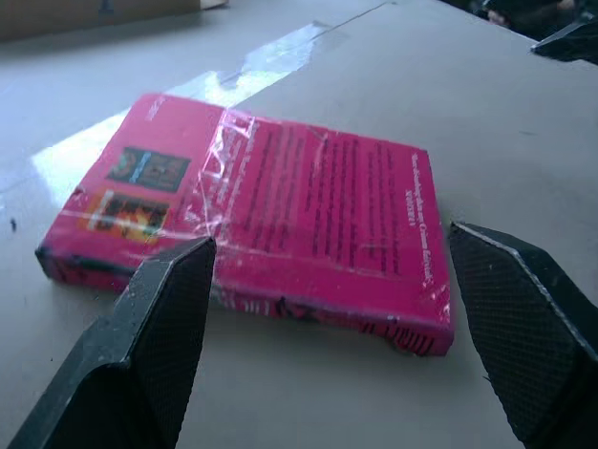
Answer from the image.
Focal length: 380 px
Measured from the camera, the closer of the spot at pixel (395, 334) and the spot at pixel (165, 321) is the spot at pixel (165, 321).
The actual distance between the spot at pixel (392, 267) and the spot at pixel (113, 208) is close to 154 mm.
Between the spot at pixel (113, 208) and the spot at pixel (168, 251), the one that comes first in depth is the spot at pixel (168, 251).
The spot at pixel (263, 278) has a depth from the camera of 186 mm.
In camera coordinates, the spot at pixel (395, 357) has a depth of 187 mm.
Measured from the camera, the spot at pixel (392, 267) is 205 mm away.
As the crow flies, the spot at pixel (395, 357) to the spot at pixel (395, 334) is 12 mm.
